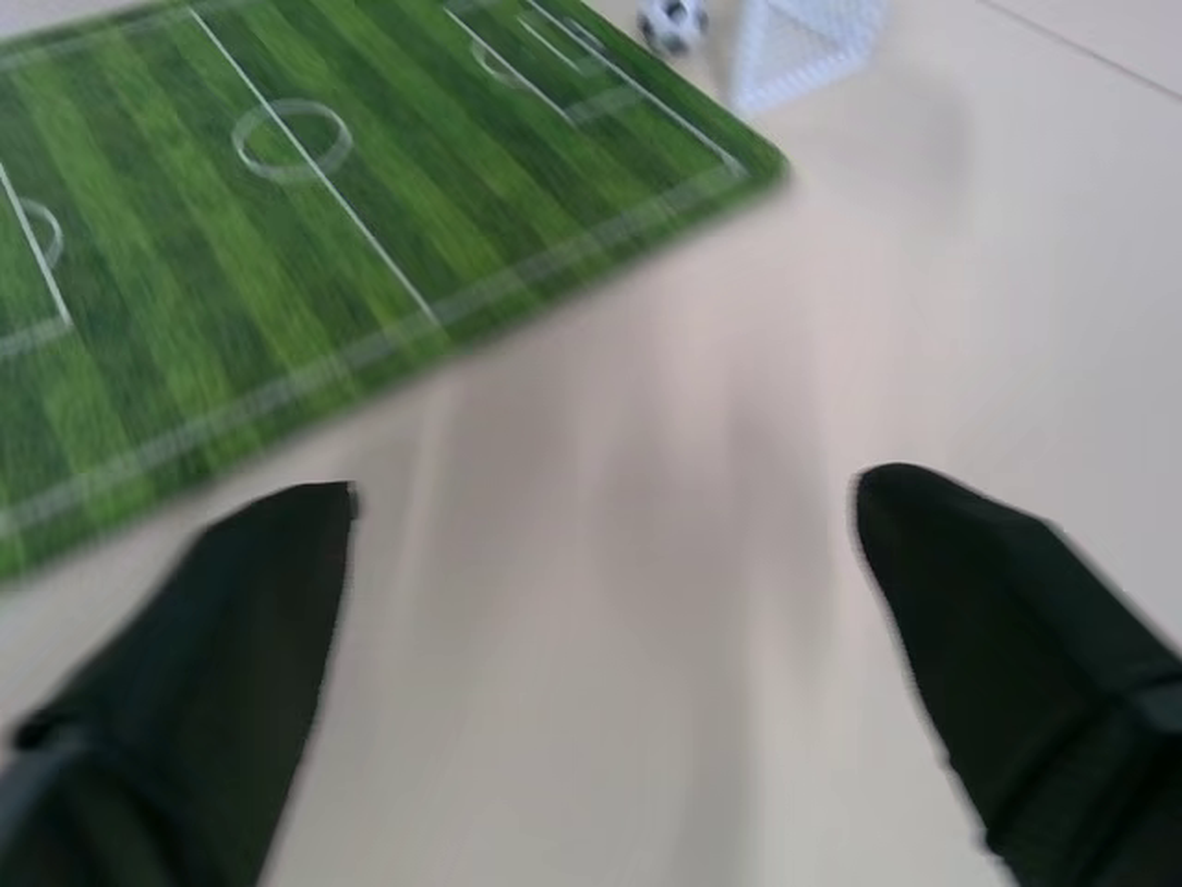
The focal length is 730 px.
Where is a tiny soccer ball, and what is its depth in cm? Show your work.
Position in the image: (678, 36)
Edges: (639, 27), (706, 27)
Size in the image = 706 - 639 = 67 px
Actual size ≈ 2.4 cm
Depth = focal length * actual size / size in the image = 730 * 2.4 / 67 = 26.1 cm
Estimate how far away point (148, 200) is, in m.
0.21
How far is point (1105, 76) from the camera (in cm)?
25.8
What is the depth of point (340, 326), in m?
0.18
